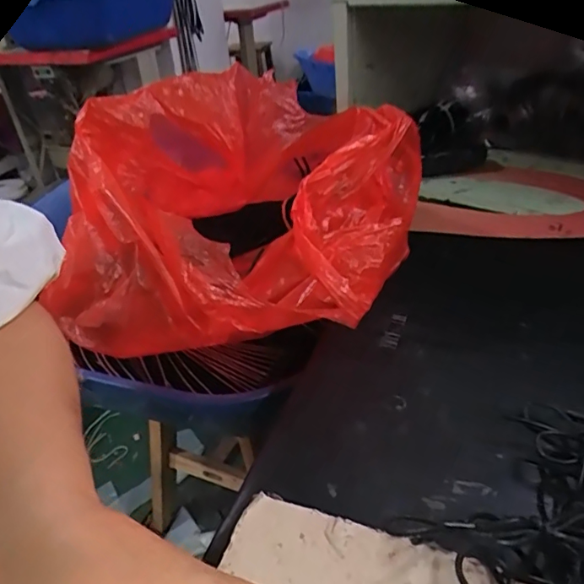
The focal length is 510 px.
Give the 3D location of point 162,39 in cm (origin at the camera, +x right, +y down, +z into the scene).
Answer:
(-51.9, -101.4, 205.4)

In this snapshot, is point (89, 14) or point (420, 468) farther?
point (89, 14)

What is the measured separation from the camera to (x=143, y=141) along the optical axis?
48.4 centimetres

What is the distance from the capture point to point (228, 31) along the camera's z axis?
261.7cm

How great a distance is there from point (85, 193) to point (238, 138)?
0.535 ft

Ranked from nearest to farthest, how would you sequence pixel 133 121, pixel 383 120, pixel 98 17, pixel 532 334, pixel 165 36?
pixel 383 120, pixel 532 334, pixel 133 121, pixel 98 17, pixel 165 36

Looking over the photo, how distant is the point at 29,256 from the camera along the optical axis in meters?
0.29

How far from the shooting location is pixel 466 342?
0.40 m

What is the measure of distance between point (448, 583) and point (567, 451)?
0.12 m

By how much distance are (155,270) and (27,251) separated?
0.375 ft

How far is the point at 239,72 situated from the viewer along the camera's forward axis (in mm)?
526

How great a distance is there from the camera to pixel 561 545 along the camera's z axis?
0.22 metres

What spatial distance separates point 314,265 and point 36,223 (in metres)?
0.18

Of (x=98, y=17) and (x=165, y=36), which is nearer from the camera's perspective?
(x=98, y=17)

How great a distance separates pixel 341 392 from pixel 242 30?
2.68 metres

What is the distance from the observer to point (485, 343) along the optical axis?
39.3cm

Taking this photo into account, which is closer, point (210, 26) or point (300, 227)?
point (300, 227)

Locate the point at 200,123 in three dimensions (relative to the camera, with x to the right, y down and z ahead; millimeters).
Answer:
(-91, -167, 507)

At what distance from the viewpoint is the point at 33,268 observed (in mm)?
284

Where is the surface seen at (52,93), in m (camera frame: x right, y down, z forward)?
(-0.993, -0.825, 2.129)

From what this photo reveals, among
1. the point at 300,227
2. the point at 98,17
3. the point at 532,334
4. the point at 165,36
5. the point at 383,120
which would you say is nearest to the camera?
the point at 300,227

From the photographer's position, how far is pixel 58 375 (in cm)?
25.0

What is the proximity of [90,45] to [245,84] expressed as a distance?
4.626 ft
